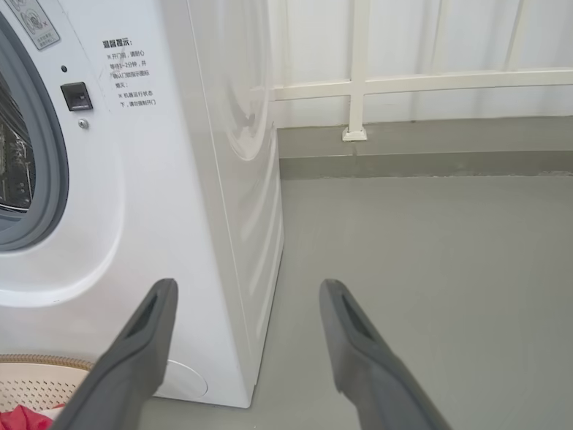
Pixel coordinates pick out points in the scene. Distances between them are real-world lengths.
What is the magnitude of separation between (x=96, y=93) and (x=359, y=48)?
0.847 metres

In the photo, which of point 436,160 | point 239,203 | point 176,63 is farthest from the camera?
point 436,160

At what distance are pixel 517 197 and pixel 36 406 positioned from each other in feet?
3.598

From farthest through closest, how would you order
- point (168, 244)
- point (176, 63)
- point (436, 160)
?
point (436, 160), point (168, 244), point (176, 63)

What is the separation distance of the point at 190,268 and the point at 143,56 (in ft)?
0.613

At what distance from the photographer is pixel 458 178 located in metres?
1.040

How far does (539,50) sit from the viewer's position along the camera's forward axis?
3.284 ft

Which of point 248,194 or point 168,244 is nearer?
point 168,244

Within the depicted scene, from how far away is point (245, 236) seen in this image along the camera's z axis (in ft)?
1.430

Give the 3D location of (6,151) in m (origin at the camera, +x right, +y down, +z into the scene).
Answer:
(-0.500, -0.115, 0.575)

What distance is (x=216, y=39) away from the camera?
32.0 centimetres

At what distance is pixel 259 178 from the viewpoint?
1.708 feet

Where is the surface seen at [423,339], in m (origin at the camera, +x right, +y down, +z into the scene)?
(0.217, 0.201, 0.593)

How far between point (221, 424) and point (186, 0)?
50.0cm

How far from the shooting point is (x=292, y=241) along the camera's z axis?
0.830m

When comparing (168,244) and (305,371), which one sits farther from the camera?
(305,371)

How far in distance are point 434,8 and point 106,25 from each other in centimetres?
98.4

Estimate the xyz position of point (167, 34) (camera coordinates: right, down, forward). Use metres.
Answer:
(-0.078, -0.118, 0.230)

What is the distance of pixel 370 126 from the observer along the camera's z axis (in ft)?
3.975

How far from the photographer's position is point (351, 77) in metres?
1.014

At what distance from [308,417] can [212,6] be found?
50.1 cm

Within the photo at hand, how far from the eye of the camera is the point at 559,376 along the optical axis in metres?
0.531

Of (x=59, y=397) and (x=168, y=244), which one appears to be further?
(x=59, y=397)
